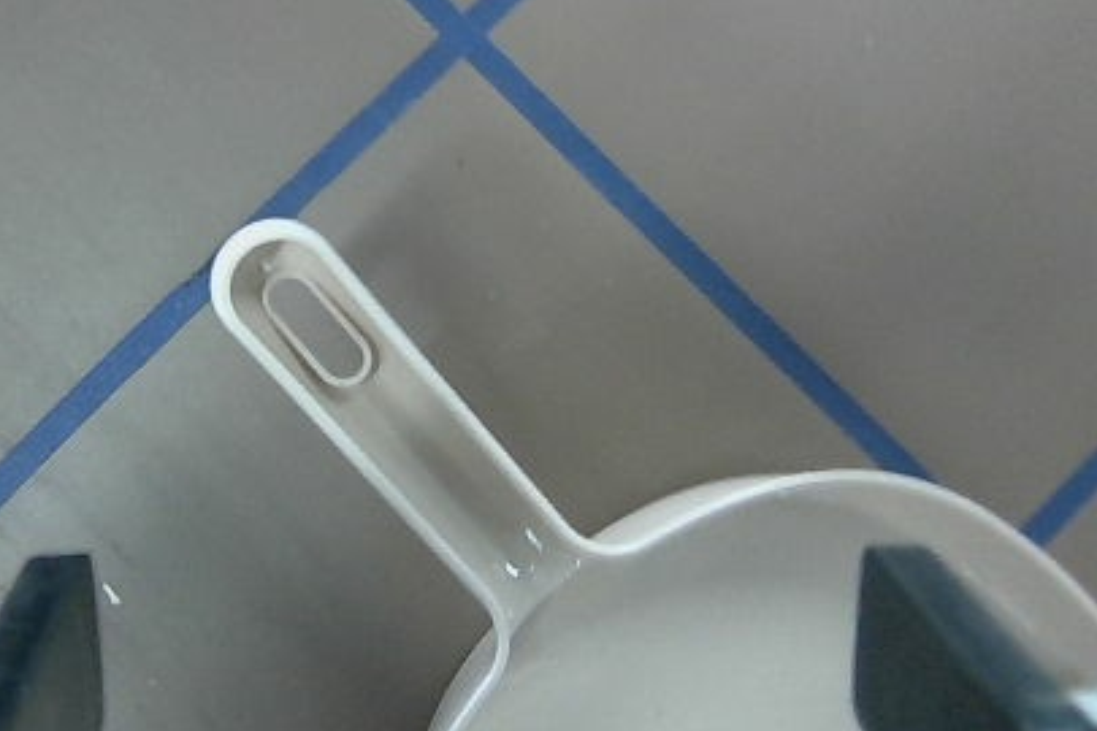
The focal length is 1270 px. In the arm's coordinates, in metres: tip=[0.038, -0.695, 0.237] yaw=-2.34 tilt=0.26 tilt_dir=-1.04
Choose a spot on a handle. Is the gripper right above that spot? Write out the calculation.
Handle: at (288, 296)
Going straight down, the gripper lands at: (388, 413)
Offset right in the picture ≈ -0.030 m
Offset up in the picture ≈ 0.037 m
Picture right, in the arm's axes = (cos(yaw), sin(yaw)) = (cos(-2.34), sin(-2.34)) = (-0.696, -0.718)
Picture up, in the arm's axes = (-sin(yaw), cos(yaw)) = (0.718, -0.696)
Move = offset right × picture right + offset up × picture up = -0.030 × (-0.696, -0.718) + 0.037 × (0.718, -0.696) = (0.047, -0.004) m
Target = tip + move = (0.038, -0.695) + (0.047, -0.004) = (0.085, -0.699) m
Length of the move = √(0.047² + (-0.004)²) = 0.047 m
Lined up (within 0.02 m)? 0.047 ≥ 0.02, so no
